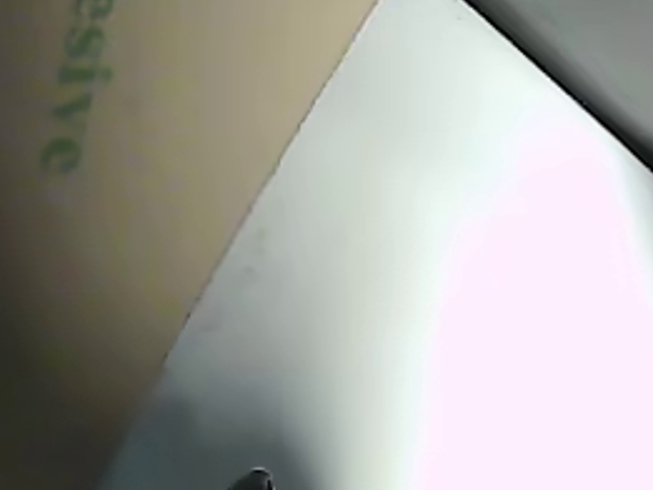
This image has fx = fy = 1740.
Q: What's the distance to the spot at <604, 118> from the camera position? Measure in centimetres.
A: Approximately 14 centimeters
Q: What's the camera's distance to the spot at <138, 356>? Measure in centimetres.
A: Approximately 11 centimeters
Q: Which is further into the scene, the spot at <183, 396> or the spot at <506, 461>?
A: The spot at <506, 461>
Q: Next, the distance between the spot at <506, 461> and the spot at <183, 396>. Measure in centimetres.
A: Approximately 4 centimeters
Q: Measure the spot at <604, 118> to the spot at <138, 356>, straight line. Measure in centimetres.
A: Approximately 5 centimeters
Q: Camera distance of the spot at <581, 311>? Measure in centimetres.
A: Approximately 14 centimeters
